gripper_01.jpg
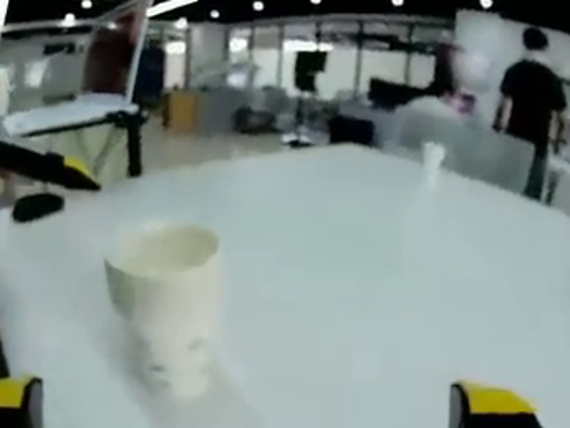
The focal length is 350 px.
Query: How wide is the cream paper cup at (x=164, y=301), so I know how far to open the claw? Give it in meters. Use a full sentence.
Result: The cream paper cup at (x=164, y=301) measures 0.061 m across.
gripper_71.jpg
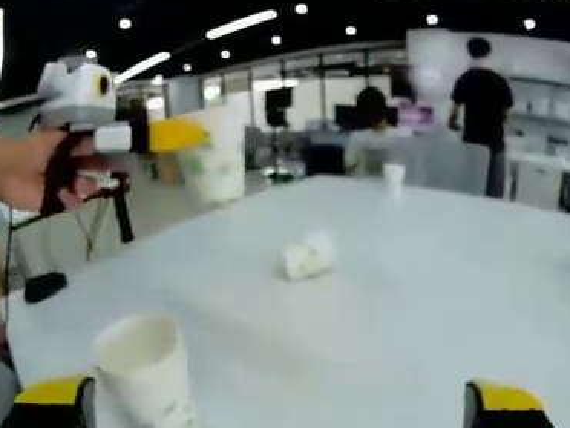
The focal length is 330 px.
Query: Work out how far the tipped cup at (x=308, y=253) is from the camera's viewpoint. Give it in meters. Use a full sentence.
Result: Along the camera's viewing axis, the tipped cup at (x=308, y=253) is 0.495 m out.
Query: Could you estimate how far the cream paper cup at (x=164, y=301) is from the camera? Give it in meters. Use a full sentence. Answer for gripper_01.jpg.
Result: The cream paper cup at (x=164, y=301) sits 0.186 m from the camera.
